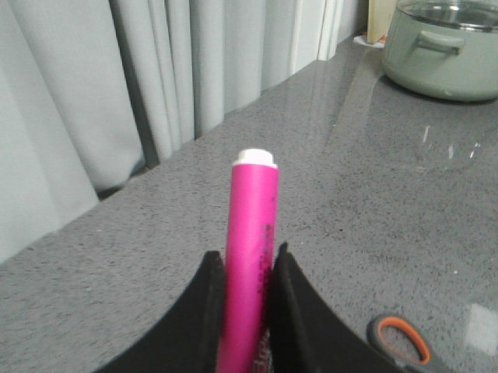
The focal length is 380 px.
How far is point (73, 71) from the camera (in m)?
0.408
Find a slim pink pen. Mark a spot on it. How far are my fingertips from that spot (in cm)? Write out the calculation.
Where the fingertips would meet: pixel (248, 280), depth ≈ 11.6 cm
Slim pink pen: pixel (254, 171), depth ≈ 11.5 cm
Ahead = object depth − fingertip depth = 11.5 − 11.6 = -0.1 cm
Right of the fingertips ≈ 0.2 cm
Down from the fingertips ≈ -3.3 cm
Distance = √(ahead² + right² + down²) = √((-0.1)² + 0.2² + (-3.3)²) = 3.3 cm
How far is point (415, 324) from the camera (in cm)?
33.7
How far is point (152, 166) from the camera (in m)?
0.581
